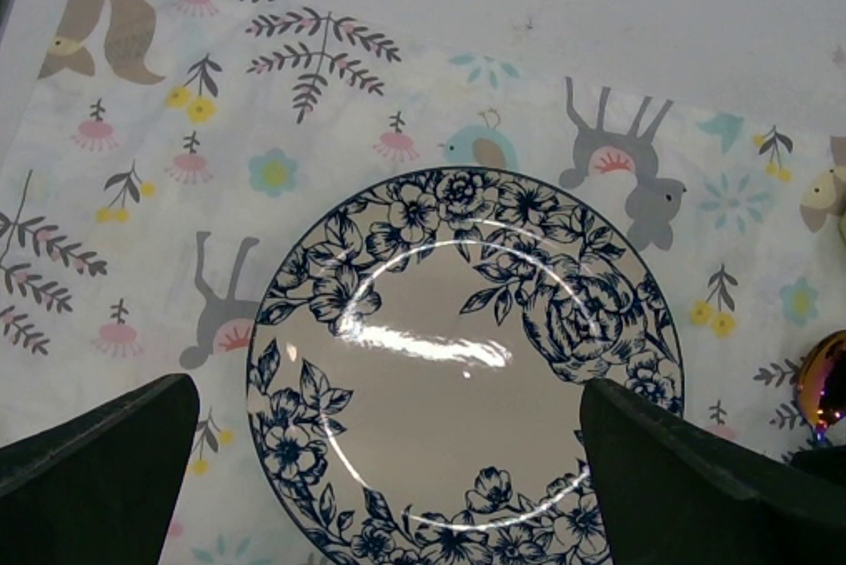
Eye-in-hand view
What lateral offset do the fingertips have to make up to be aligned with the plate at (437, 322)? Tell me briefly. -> 1.7 cm to the right.
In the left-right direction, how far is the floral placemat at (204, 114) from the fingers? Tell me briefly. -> 10.9 cm to the left or so.
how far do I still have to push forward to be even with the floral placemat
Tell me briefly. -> Approx. 22.5 cm.
